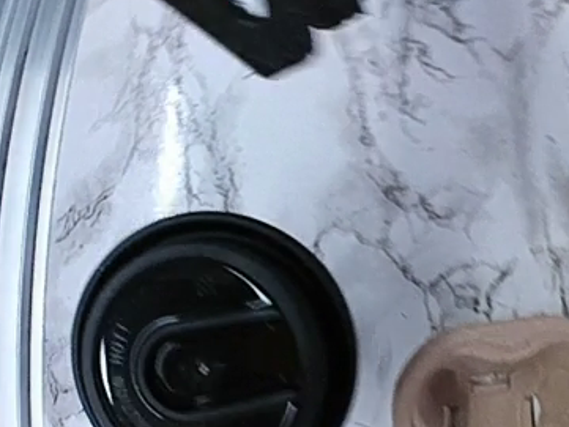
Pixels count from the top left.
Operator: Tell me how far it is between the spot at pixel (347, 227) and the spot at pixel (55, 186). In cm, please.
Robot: The direct distance between the spot at pixel (347, 227) and the spot at pixel (55, 186) works out to 16.7 cm.
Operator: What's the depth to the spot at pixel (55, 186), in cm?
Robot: The z-distance from the camera to the spot at pixel (55, 186) is 29.6 cm.
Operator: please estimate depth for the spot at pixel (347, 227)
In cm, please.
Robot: The depth of the spot at pixel (347, 227) is 27.1 cm.
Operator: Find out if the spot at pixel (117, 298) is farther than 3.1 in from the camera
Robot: yes
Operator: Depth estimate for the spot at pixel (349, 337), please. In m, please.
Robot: In this image, the depth of the spot at pixel (349, 337) is roughly 0.153 m.
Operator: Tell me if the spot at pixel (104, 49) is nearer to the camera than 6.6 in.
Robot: no
